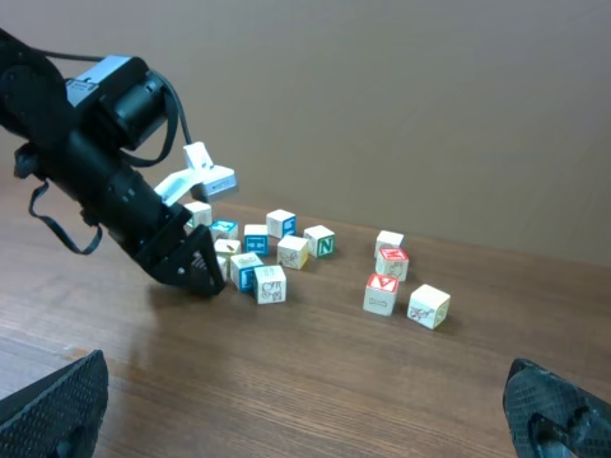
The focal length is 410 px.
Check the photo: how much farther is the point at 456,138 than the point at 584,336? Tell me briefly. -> The point at 456,138 is 125 millimeters farther back.
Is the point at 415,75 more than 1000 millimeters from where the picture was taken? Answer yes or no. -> no
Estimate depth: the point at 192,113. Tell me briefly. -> It's about 656 millimeters away.
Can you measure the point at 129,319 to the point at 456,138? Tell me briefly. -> Roughly 452 millimeters.
